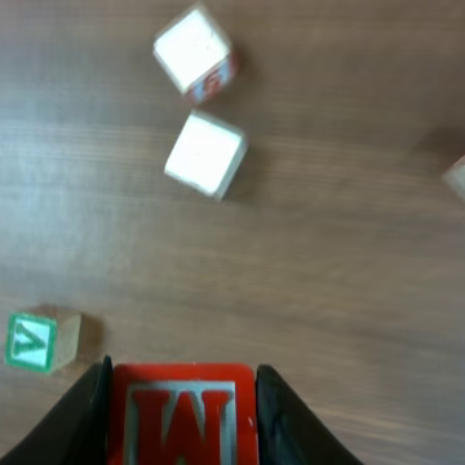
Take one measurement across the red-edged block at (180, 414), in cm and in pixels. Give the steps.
True span: about 2.9 cm
Endpoints: (110, 414), (255, 414)
Apparent span = 255 - 110 = 145 px
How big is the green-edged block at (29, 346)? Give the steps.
True span: about 2.8 cm
Endpoints: (26, 368), (34, 317)
Apparent span = sqrt((34 - 26)^2 + (368 - 317)^2) = 52 px
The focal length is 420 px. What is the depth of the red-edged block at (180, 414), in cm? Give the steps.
Depth = focal length * true span / apparent span = 420 * 2.9 / 145 = 8.4 cm
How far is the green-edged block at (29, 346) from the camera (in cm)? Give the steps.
Depth = focal length * true span / apparent span = 420 * 2.8 / 52 = 22.6 cm
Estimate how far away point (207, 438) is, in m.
0.082
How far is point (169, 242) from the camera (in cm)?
24.3
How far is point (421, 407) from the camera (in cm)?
21.3
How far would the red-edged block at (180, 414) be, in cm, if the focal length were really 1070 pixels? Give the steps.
Depth = focal length * true span / apparent span = 1070 * 2.9 / 145 = 21.4 cm
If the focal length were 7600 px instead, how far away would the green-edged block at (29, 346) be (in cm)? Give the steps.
Depth = focal length * true span / apparent span = 7600 * 2.8 / 52 = 409.2 cm
